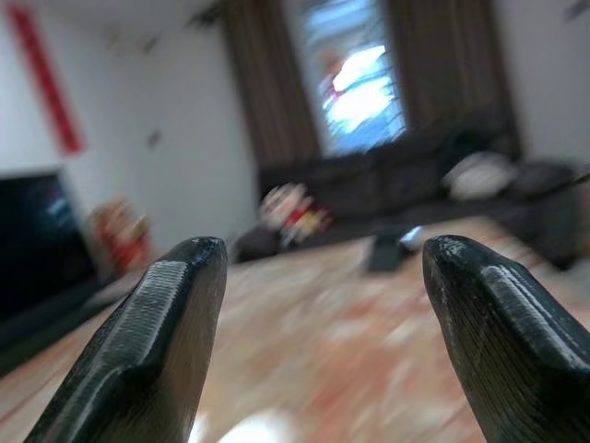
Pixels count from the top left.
How far away does the spot at pixel x=167, y=259 sit from the point where this was shot in cm? A rough figure will do.
Answer:
8
Estimate the real-world distance between the spot at pixel x=348, y=377 and the spot at pixel x=353, y=425. Report lengths in cm. A rough figure will do.
Answer:
7
Report the depth value at the spot at pixel x=369, y=414. Report lengths in cm. A rough figure will do.
Answer:
33
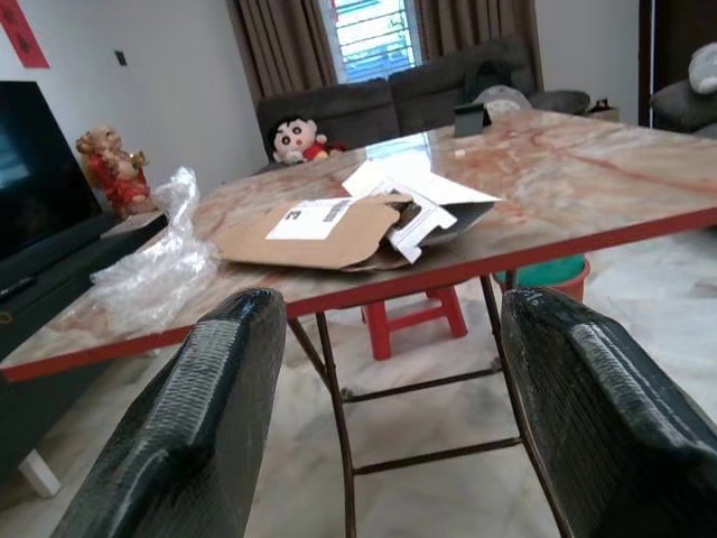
How far away does the spot at pixel x=576, y=364 sit from the point where this was shot in cm? A rough figure will do.
Answer:
7
Estimate the real-world distance between the spot at pixel x=195, y=288 and the spot at pixel x=576, y=364. Report lengths in cm. A rough figure will do.
Answer:
50
Report the depth value at the spot at pixel x=547, y=231. Report lengths in cm. A rough figure will do.
Answer:
45
